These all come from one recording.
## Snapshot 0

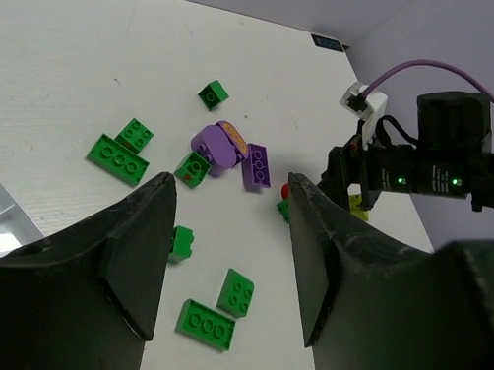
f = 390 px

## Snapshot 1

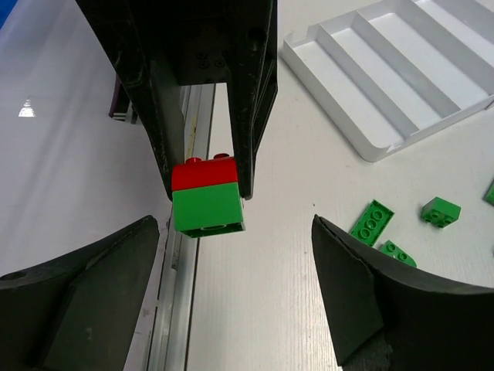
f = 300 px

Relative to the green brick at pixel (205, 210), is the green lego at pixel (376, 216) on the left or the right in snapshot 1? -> right
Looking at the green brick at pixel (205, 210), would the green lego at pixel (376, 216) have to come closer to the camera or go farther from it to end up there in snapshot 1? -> closer
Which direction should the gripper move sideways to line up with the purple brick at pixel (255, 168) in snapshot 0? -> right
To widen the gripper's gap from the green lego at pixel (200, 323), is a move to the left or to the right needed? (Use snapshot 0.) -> right
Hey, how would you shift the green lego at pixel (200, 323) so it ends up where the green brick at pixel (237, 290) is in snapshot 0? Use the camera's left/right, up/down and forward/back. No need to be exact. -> right: 0.04 meters, then up: 0.02 meters, then forward: 0.03 meters
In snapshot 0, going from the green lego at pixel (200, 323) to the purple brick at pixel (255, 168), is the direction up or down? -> up
